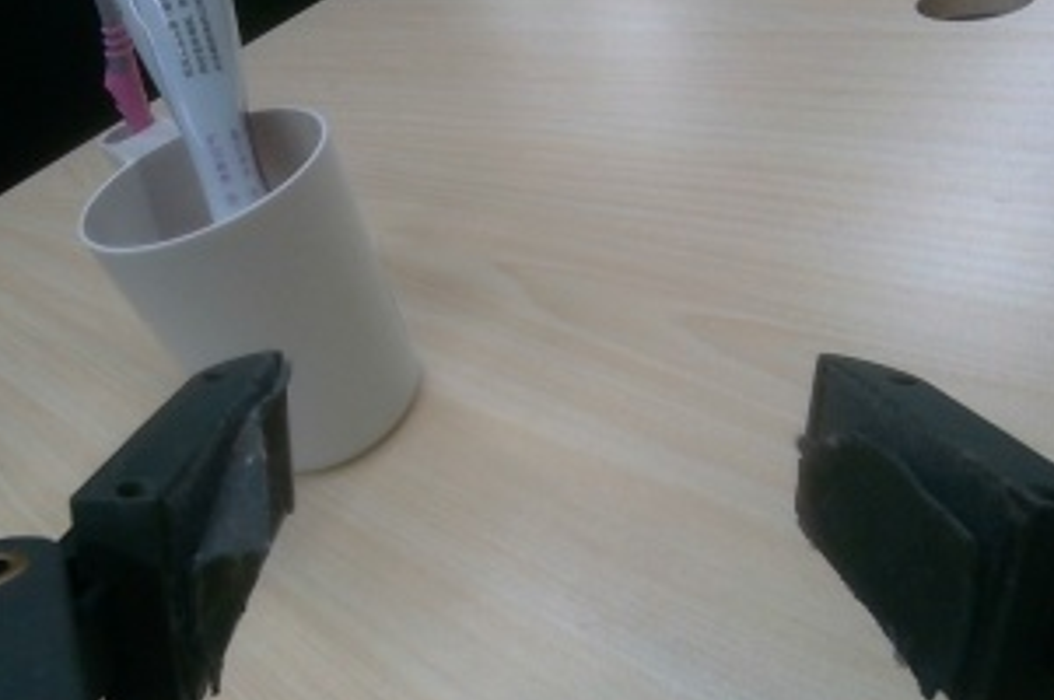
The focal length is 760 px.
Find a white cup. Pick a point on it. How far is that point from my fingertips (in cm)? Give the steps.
Where the fingertips would meet: pixel (535, 390), depth: about 11.2 cm
White cup: pixel (260, 281), depth: about 20.4 cm
Ahead = object depth - fingertip depth = 20.4 - 11.2 = 9.2 cm
Right of the fingertips: about -6.6 cm
Down from the fingertips: about -2.4 cm
Total distance = sqrt(ahead^2 + right^2 + down^2) = sqrt(9.2^2 + (-6.6)^2 + (-2.4)^2) = 11.6 cm
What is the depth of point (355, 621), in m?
0.210
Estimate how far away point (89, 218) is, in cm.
21.5
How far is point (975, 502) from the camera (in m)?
0.068
